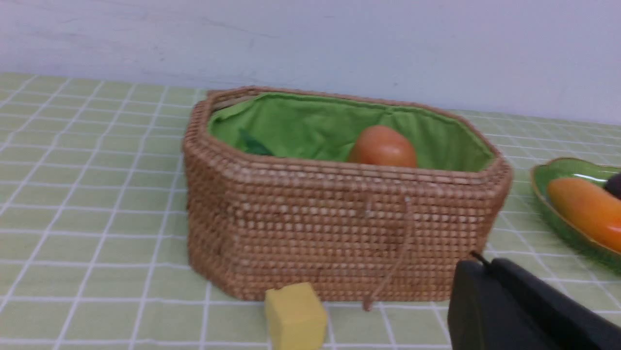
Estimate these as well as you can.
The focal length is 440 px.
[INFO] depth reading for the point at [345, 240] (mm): 323
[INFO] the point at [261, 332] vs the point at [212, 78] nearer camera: point at [261, 332]
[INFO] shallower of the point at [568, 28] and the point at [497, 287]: point at [497, 287]
